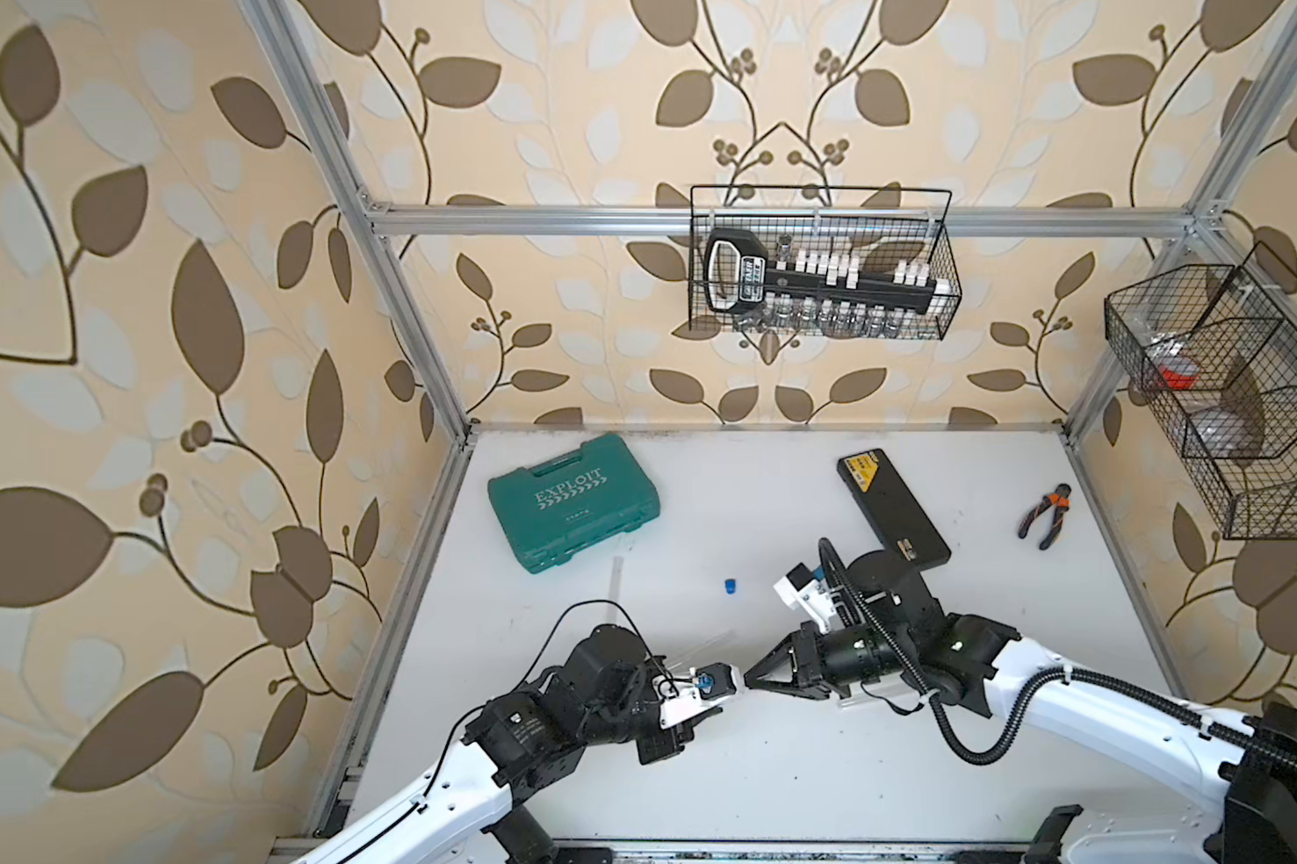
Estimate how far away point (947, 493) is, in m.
1.120
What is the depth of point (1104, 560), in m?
1.048
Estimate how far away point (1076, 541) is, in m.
1.071
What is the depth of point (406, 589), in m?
1.067
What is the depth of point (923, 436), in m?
1.221
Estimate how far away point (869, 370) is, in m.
1.160
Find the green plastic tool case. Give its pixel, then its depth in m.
(551, 509), 1.048 m
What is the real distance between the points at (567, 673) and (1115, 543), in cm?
97.8
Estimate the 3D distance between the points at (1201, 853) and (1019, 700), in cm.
16.4
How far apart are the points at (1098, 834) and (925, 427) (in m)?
0.795
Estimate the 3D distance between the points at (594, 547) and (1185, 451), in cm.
82.4
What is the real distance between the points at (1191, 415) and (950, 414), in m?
0.544
